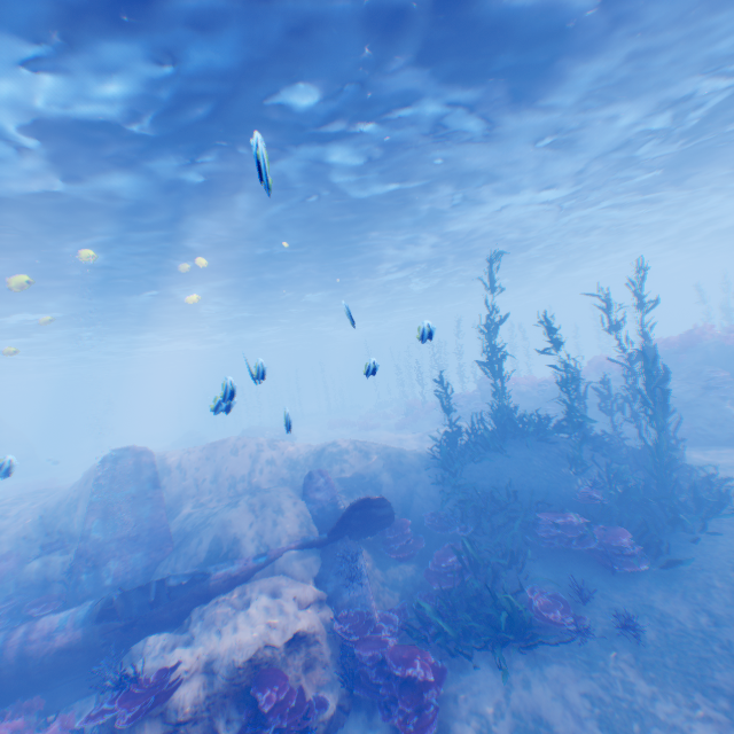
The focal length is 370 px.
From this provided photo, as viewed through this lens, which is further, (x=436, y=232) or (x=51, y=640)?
(x=436, y=232)

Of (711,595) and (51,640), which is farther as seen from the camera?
(51,640)

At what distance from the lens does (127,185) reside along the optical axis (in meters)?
12.1

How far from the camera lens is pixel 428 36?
27.5 ft

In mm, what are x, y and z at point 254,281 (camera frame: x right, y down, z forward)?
(-7955, -6017, 25844)

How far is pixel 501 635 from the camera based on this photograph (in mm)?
8078

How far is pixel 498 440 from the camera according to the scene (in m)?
13.0

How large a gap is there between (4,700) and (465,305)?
196 feet

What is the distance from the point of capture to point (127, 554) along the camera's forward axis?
10.9 meters

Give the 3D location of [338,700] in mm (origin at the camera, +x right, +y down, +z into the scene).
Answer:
(-567, 6723, 7406)

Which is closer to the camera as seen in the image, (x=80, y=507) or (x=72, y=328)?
(x=80, y=507)

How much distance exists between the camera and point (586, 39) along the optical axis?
9242mm

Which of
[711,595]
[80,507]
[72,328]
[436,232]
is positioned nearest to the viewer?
[711,595]

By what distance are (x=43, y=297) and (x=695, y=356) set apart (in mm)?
36029

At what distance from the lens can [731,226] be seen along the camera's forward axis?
33750 millimetres

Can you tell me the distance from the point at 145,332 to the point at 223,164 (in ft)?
103

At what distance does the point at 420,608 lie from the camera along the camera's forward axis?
9055mm

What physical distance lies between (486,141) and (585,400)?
14.4m

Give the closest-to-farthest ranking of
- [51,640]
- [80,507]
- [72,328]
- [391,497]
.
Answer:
[51,640] → [391,497] → [80,507] → [72,328]

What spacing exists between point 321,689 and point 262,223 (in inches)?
648

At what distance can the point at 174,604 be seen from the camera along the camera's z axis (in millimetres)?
8859

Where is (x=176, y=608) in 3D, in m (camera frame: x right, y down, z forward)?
(-4.61, 5.83, 8.86)

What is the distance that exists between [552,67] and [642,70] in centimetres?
315
